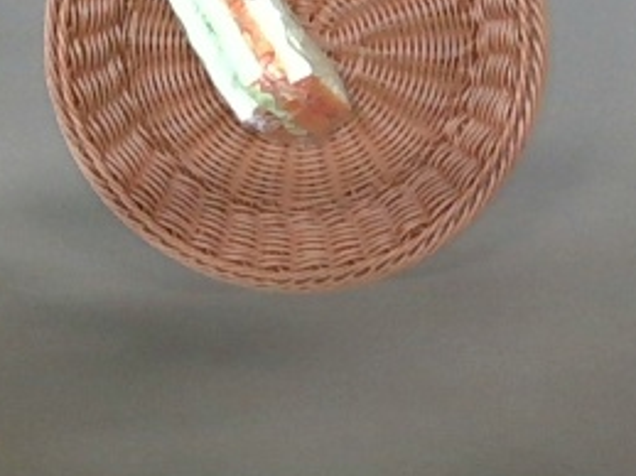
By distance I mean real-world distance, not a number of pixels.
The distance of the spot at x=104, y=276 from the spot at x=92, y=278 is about one centimetre.
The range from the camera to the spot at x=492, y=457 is sixty-nine centimetres.
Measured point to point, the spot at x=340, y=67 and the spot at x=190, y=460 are thirty-one centimetres apart.
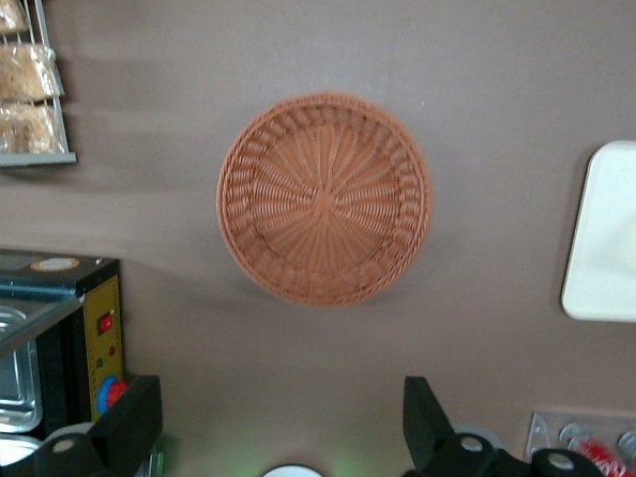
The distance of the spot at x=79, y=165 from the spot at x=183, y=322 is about twenty-nine centimetres.
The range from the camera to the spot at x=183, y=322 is sixty-eight centimetres.
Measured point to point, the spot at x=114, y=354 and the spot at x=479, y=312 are fifty-eight centimetres apart.
